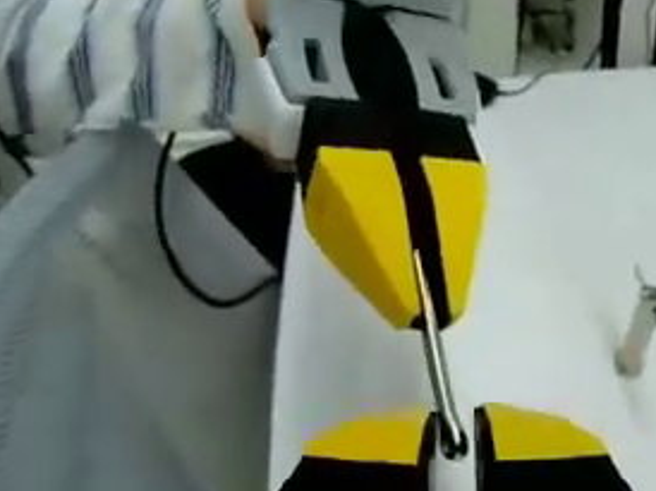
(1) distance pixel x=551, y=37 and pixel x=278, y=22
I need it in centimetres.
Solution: 255 centimetres
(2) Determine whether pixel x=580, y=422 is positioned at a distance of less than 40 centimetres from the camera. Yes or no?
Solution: yes
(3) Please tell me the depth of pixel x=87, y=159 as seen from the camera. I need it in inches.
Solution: 10 inches
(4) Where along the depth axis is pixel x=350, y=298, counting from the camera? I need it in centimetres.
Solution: 34 centimetres
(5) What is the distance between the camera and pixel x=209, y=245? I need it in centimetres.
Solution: 33 centimetres
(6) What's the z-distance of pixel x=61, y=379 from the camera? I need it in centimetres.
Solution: 22 centimetres
